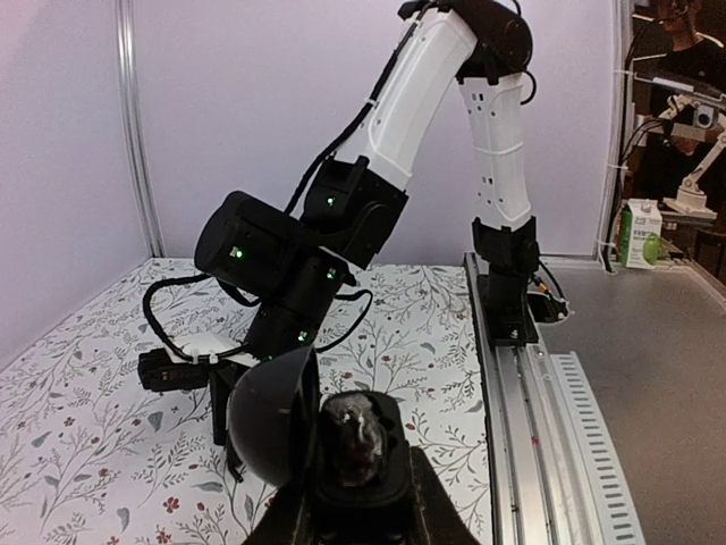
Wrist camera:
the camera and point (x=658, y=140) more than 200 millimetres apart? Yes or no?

yes

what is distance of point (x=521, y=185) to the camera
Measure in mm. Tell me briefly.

442 millimetres.

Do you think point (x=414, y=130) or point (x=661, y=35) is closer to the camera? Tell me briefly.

Looks like point (x=414, y=130).

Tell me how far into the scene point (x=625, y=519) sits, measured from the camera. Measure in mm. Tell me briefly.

227 millimetres from the camera.

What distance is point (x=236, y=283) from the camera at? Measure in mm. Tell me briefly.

276 millimetres, roughly.

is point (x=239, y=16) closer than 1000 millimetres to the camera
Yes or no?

yes

